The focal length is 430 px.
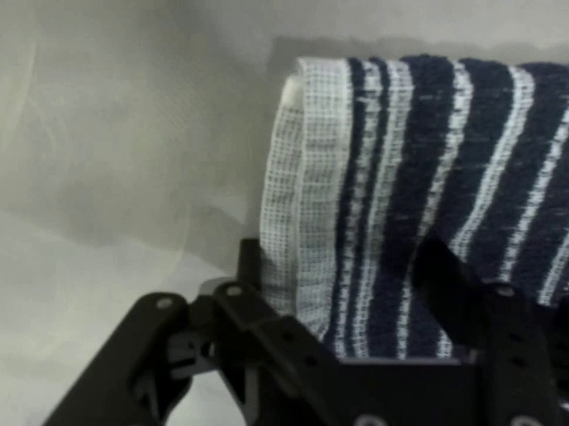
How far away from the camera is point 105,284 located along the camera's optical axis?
6.54 inches

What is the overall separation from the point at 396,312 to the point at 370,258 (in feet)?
0.091

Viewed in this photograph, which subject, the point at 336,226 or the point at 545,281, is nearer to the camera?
the point at 336,226

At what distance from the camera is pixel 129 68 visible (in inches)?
5.16

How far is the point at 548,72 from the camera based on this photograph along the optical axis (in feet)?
0.448

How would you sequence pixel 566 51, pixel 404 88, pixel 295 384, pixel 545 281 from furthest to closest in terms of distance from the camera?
pixel 545 281, pixel 566 51, pixel 404 88, pixel 295 384

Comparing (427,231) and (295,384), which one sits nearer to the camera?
(295,384)

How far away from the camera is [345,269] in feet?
0.515

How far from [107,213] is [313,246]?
0.074m

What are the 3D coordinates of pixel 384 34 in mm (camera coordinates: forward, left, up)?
(137, -31, 55)

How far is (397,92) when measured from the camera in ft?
0.416

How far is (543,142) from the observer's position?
0.465 feet

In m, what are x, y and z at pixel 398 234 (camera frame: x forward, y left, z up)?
(0.152, -0.039, -0.007)

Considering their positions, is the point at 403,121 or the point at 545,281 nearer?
the point at 403,121

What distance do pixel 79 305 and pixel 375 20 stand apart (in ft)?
0.490

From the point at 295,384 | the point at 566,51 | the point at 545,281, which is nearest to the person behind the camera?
the point at 295,384

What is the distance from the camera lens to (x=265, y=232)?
151 mm

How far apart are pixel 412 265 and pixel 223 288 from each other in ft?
0.240

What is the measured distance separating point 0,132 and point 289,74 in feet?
0.307

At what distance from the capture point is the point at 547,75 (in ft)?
0.443

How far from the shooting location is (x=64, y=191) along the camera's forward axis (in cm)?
14.6

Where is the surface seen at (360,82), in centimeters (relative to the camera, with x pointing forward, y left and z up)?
(12.5, -2.1, 3.7)

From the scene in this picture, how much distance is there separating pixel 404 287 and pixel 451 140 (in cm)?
5.8
